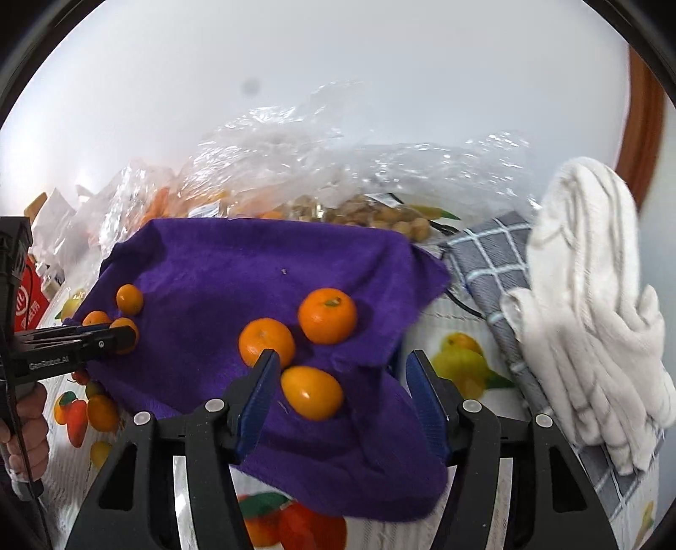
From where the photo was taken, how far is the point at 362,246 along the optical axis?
0.775 ft

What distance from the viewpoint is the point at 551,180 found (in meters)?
0.190

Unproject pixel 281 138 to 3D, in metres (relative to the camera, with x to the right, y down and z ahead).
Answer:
(-0.074, -0.178, 0.267)

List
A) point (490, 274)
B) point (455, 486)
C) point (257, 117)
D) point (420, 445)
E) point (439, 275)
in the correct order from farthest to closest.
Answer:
point (257, 117), point (439, 275), point (490, 274), point (420, 445), point (455, 486)

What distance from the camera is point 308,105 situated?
222 mm

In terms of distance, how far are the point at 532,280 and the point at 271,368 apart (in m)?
0.212

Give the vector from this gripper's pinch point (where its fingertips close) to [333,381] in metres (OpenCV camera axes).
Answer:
(-0.007, 0.020, 0.020)

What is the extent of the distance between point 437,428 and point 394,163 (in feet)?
0.693

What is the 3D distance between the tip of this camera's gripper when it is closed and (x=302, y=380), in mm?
37

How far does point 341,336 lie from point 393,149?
171mm

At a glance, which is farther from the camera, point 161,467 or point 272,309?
point 272,309

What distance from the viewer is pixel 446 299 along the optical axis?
230 mm

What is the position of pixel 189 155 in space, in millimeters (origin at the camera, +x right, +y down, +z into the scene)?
(-247, -212, 325)

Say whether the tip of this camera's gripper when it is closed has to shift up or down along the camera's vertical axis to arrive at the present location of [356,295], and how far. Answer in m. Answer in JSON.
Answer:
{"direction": "up", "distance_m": 0.030}

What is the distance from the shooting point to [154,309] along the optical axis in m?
0.215

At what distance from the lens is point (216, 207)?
28.2cm

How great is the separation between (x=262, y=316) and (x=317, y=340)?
0.058 metres

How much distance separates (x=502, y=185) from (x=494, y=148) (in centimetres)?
6.1

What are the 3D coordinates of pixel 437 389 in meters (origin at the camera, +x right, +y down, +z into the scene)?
(0.033, 0.035, 0.081)

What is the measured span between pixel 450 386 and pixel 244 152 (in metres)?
0.327

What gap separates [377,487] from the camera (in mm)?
99

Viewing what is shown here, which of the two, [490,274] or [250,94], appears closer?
[490,274]

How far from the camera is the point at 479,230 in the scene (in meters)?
0.229

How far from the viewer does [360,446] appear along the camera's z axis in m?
0.139

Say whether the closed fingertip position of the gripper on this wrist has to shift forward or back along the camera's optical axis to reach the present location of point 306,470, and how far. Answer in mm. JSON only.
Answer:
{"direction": "back", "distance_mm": 22}

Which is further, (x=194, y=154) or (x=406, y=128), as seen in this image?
(x=194, y=154)

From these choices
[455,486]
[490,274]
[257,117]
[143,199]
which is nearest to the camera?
[455,486]
